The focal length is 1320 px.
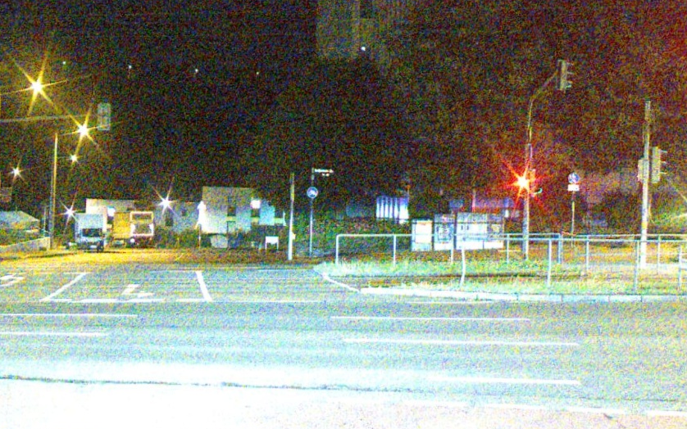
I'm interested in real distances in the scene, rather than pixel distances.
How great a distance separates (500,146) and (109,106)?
16.4 meters

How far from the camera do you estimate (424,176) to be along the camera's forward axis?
172ft

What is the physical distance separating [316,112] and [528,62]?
10.4m

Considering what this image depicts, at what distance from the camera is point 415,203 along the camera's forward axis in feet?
204

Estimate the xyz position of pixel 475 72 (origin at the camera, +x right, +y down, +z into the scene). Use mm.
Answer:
(5184, -5349, 52448)

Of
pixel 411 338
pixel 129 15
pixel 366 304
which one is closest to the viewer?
pixel 411 338

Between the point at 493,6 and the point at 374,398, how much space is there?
142 ft

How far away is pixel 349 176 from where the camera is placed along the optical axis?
58.2 m

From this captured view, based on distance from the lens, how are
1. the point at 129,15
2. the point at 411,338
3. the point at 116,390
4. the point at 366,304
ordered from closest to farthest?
the point at 116,390
the point at 411,338
the point at 366,304
the point at 129,15

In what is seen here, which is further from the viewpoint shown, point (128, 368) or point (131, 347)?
point (131, 347)

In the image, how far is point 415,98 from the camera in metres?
52.6

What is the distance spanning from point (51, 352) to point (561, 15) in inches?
1773

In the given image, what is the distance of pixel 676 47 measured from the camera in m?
53.1

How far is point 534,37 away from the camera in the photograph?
56993 mm

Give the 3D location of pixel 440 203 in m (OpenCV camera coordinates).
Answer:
(4.47, -0.48, 61.67)

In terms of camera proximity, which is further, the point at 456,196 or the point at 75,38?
the point at 456,196

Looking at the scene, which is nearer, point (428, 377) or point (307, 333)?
point (428, 377)

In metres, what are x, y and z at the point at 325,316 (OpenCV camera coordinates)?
(-0.28, 1.49, 20.39)

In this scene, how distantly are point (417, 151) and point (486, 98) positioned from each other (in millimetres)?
4255

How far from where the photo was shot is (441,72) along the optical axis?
52505 millimetres

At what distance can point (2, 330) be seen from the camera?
1724 cm

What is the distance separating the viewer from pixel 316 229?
59.4m

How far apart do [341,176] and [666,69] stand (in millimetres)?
14406
